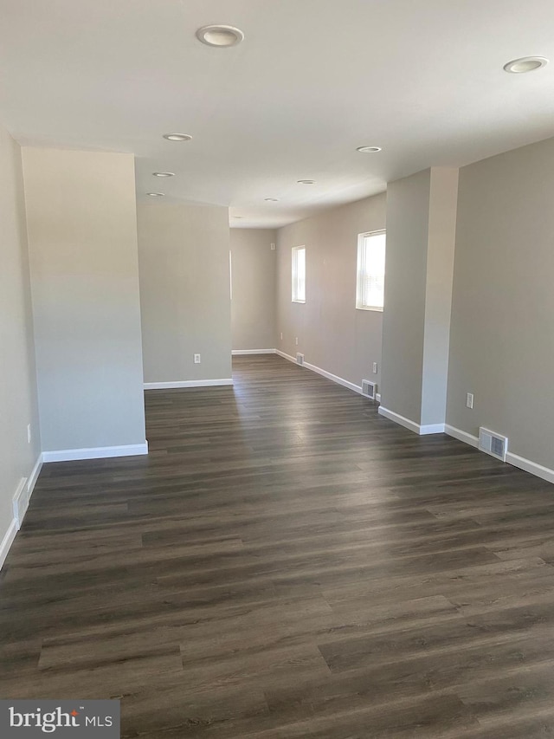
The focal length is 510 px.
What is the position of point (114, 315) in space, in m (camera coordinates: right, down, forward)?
(-1.34, -0.44, 4.25)

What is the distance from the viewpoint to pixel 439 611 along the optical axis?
234cm

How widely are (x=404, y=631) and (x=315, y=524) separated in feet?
3.42

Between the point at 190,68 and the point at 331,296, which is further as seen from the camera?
the point at 331,296

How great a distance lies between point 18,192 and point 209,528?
106 inches

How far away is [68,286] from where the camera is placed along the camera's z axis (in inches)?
162

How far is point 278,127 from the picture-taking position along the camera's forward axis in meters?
3.34

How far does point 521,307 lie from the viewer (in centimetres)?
401

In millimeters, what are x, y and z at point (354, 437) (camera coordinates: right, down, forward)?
(751, 663, 4980)

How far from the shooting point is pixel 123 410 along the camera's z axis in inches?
173

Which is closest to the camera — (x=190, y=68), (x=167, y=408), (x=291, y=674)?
(x=291, y=674)

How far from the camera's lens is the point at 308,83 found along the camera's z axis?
2.60 metres

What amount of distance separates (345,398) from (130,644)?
15.8 ft

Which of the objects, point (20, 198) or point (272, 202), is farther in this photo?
point (272, 202)

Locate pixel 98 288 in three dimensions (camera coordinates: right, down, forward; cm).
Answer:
(-145, -65, 417)

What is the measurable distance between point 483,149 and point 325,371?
4487mm

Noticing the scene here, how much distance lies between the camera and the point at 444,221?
4.75 metres

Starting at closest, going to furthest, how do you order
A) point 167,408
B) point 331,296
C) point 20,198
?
point 20,198
point 167,408
point 331,296

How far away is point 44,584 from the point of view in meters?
2.54

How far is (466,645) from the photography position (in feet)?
6.95

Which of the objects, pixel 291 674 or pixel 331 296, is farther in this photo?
pixel 331 296

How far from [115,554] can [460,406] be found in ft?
11.1

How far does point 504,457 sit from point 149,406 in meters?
3.98
